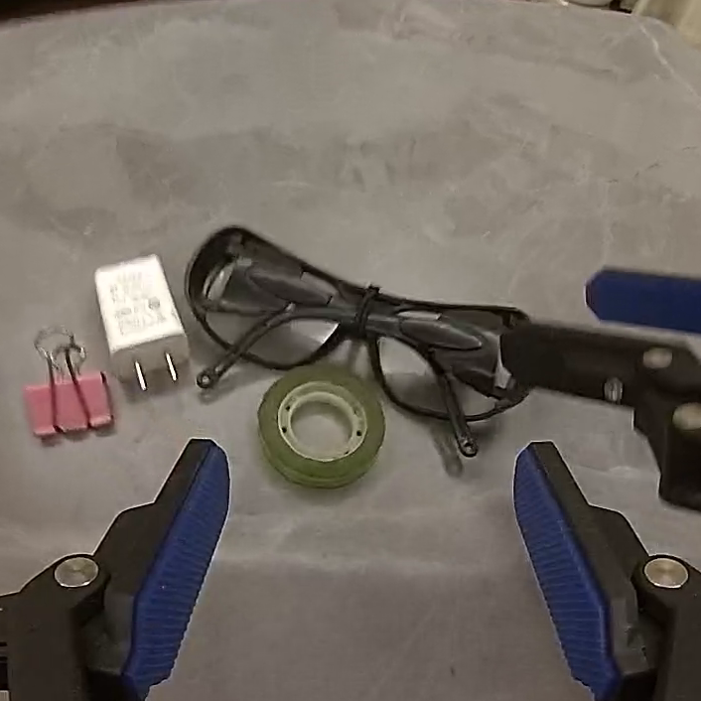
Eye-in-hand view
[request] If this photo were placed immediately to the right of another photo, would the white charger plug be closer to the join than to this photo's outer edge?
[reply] yes
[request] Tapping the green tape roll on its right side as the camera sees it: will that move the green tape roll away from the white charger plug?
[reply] no
